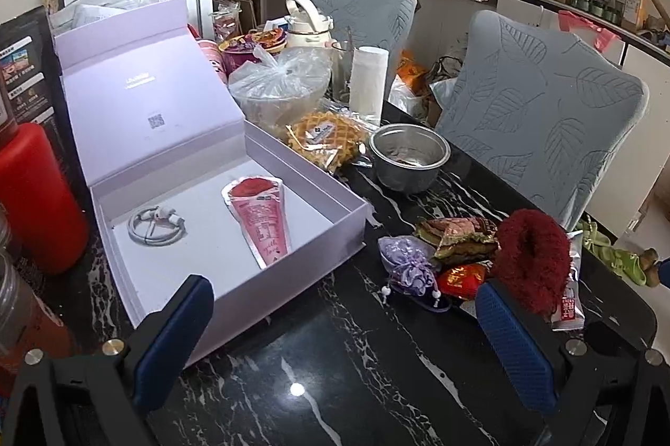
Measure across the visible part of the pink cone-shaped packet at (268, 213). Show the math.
Actual size ≈ 5.3 cm
Endpoints: (242, 228), (284, 205)
Size in the image = √((284 − 242)² + (228 − 205)²) = 48 px
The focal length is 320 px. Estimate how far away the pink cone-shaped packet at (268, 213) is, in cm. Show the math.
Distance = focal length × actual size / size in the image = 320 × 5.3 / 48 = 35.3 cm
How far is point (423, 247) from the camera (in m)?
0.272
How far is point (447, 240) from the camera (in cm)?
25.9
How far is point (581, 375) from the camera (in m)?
0.050
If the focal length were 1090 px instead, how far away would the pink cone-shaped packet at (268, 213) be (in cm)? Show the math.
Distance = focal length × actual size / size in the image = 1090 × 5.3 / 48 = 120.4 cm
